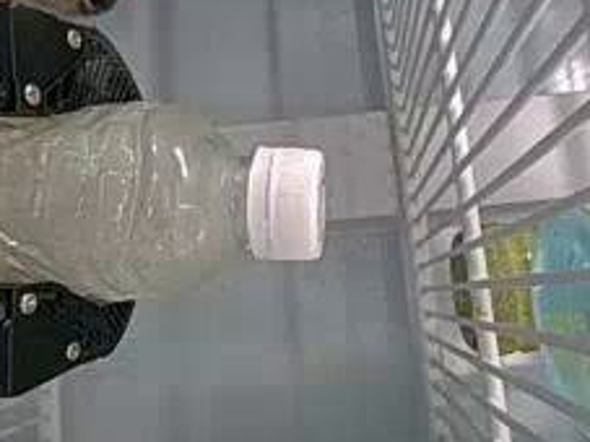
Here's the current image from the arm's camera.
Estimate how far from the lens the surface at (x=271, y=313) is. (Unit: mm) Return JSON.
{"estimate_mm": 446}
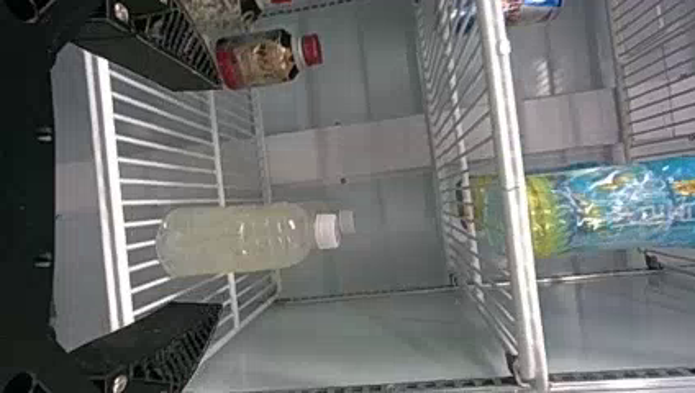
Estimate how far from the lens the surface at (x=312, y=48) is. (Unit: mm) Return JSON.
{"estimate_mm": 435}
